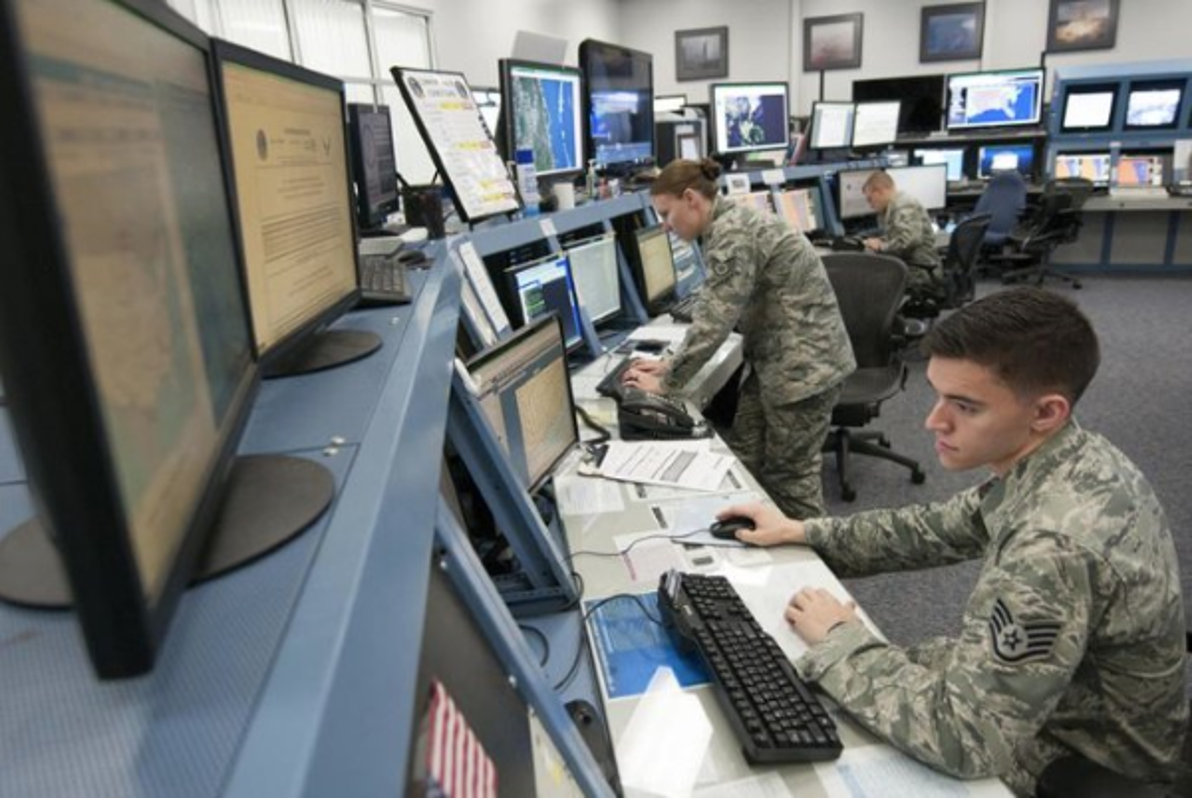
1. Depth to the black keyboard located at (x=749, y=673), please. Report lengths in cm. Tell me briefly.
The black keyboard located at (x=749, y=673) sits 126.7 cm from the camera.
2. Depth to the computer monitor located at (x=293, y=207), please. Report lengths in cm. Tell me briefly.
The computer monitor located at (x=293, y=207) sits 108.7 cm from the camera.
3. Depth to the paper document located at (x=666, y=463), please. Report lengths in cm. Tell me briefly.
The paper document located at (x=666, y=463) sits 195.7 cm from the camera.
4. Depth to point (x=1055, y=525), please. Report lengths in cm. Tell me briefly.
Point (x=1055, y=525) sits 114.9 cm from the camera.
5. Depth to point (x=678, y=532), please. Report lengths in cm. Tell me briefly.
Point (x=678, y=532) sits 168.1 cm from the camera.
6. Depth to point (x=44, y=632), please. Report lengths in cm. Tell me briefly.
Point (x=44, y=632) sits 62.0 cm from the camera.
